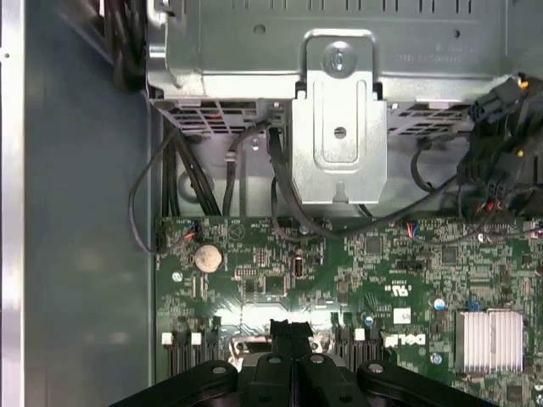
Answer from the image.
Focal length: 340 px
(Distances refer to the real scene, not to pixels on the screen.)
distance from the spot at [406, 326] to the spot at [33, 352]: 24 centimetres
foreground pick, the spot at [475, 91] vs the spot at [157, 288]: the spot at [475, 91]
the spot at [501, 310] depth value: 25 centimetres
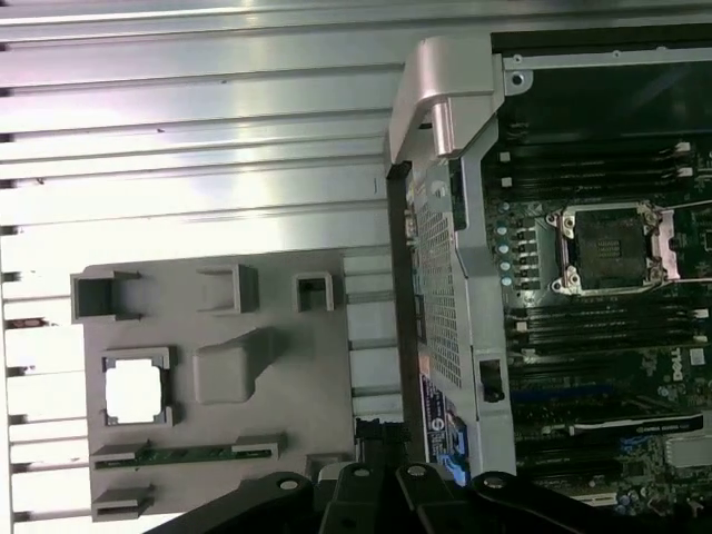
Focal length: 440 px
distance from the spot at [563, 196] to the spot at [471, 516]: 33 centimetres
foreground pick, the spot at [433, 215] vs the spot at [161, 396]: the spot at [433, 215]
the spot at [21, 433] depth value: 36 centimetres
